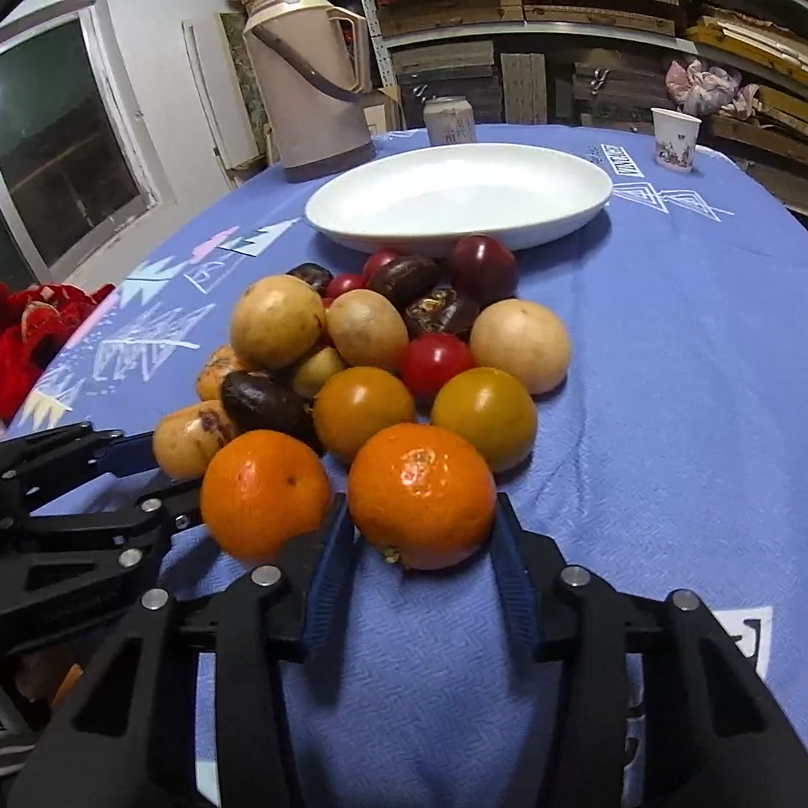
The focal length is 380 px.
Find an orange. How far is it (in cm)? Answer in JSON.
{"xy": [423, 492], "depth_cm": 9.5}
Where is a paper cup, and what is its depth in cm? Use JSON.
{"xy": [675, 130], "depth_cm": 30.5}
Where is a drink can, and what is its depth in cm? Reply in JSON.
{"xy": [447, 116], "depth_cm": 38.0}
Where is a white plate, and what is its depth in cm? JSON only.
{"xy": [419, 200], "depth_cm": 32.4}
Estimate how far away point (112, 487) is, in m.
0.167
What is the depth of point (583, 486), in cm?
12.8
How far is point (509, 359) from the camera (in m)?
0.148
